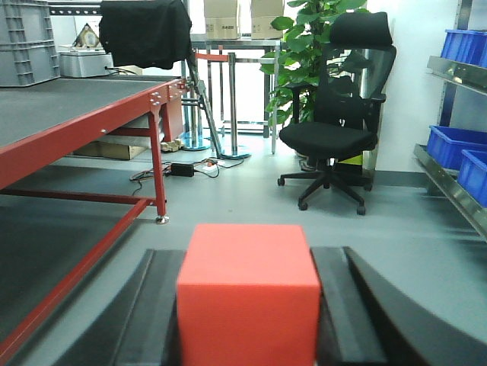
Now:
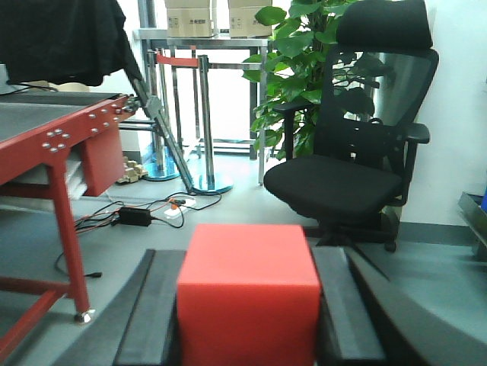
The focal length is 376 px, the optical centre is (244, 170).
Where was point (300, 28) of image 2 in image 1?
[304, 32]
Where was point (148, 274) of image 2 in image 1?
on the gripper
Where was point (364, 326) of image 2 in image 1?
on the gripper
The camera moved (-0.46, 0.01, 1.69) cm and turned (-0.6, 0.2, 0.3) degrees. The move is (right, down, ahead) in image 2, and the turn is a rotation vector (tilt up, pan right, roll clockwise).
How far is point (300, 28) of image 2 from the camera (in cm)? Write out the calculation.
Match in image 1: (304, 32)
Lens distortion: small
Without the rotation = (304, 32) rotated by (0.6, -0.2, -0.3) degrees = (302, 27)
Parallax in x = 302 - 300 = 2 px, too small to triangulate
Estimated depth ≈ 223.8 cm
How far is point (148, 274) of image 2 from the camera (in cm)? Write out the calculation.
Match in image 1: it moves with the camera, so can't triangulate
Estimated depth ≈ 9.9 cm
